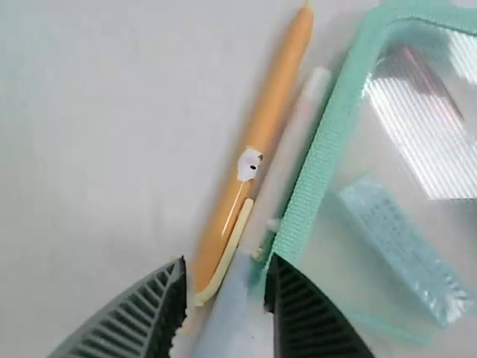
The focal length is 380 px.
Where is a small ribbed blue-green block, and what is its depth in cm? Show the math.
Pixel: (401, 244)
Edges: (350, 184), (458, 317)
Size in pixels = √((458 − 350)² + (317 − 184)²) = 171 px
Real size ≈ 6.7 cm
Distance from the camera = focal length × real size ÷ size in pixels = 380 × 6.7 ÷ 171 = 14.9 cm
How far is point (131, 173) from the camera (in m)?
0.18
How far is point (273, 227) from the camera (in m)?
0.16
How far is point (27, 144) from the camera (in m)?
0.18
